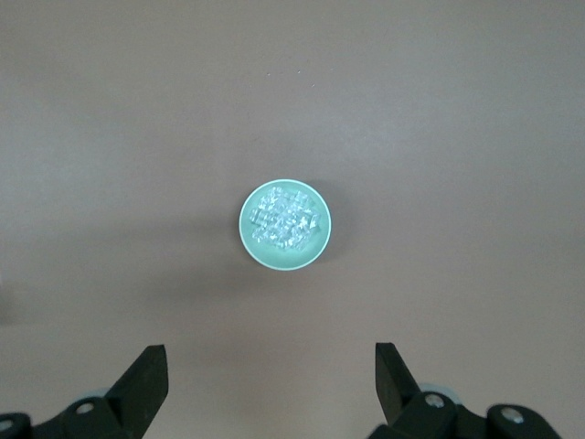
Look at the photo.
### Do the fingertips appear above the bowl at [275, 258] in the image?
Nope.

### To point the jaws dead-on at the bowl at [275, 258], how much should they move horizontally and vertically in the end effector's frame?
0.015 metres left, 0.043 metres down.

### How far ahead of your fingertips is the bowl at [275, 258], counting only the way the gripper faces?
0.386 metres forward.

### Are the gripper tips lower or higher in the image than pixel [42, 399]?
Higher.

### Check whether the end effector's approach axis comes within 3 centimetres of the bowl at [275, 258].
Nope

